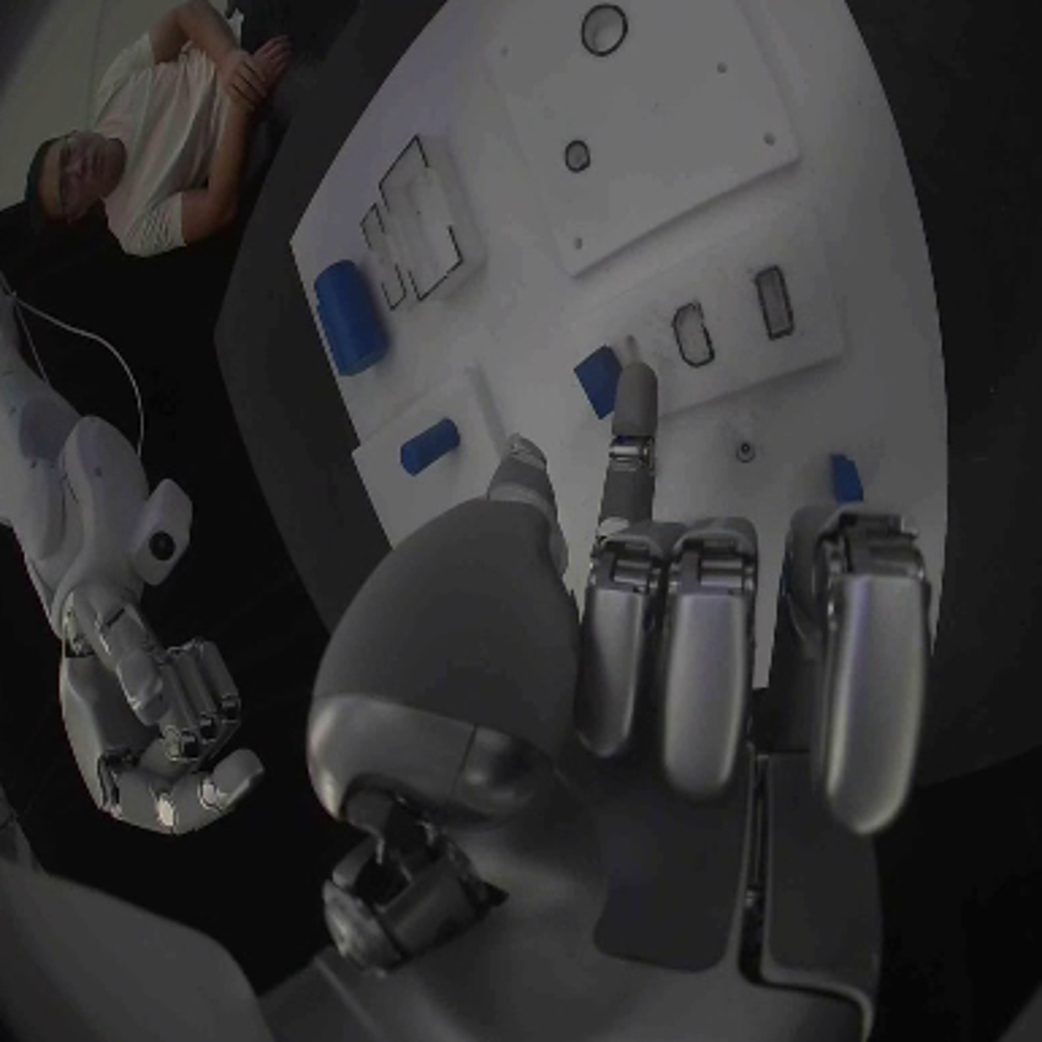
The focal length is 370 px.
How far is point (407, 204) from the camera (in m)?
0.182
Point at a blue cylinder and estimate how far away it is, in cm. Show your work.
Position in the image: (345, 307)
Endpoints: (330, 268), (367, 367)
Span in the image = sqrt((367 - 330)**2 + (367 - 268)**2) = 106 px
True span ~ 6.1 cm
Distance = focal length * true span / span in the image = 370 * 6.1 / 106 = 21.3 cm
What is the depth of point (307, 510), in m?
0.394
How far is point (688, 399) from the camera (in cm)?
15.9
